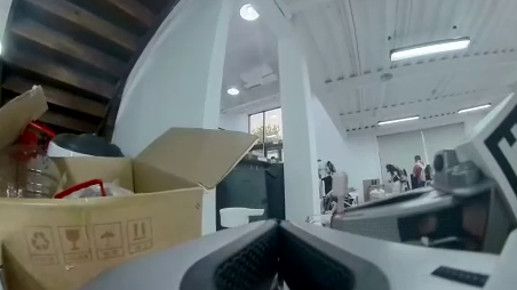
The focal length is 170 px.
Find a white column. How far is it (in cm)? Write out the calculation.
Location: (300, 148)
Edge pixels: (283, 130), (313, 129)
Size in the image = √((313 − 283)² + (130 − 129)²) = 30 px
Physical size ≈ 26.4 cm
Depth = focal length × physical size ÷ size in the image = 170 × 26.4 ÷ 30 = 149.6 cm
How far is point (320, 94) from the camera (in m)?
3.10
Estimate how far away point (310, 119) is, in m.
1.50
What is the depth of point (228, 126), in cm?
770.7
